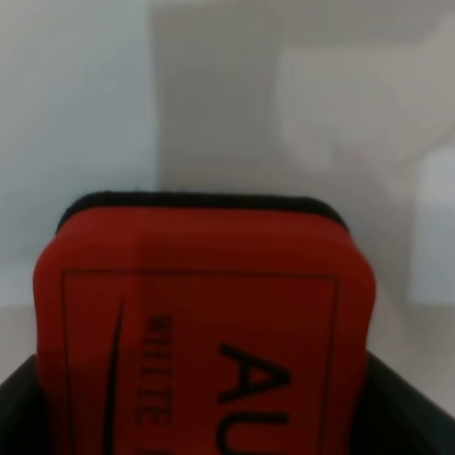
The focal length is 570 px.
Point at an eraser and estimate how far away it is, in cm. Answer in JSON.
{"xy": [206, 321], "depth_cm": 9.2}
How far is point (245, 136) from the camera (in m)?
0.10
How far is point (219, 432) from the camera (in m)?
0.10
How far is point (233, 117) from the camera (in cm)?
9.8
